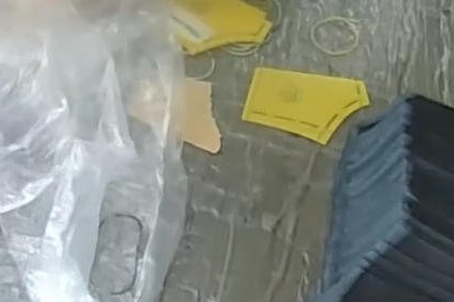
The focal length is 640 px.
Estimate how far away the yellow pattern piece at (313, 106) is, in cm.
57.3
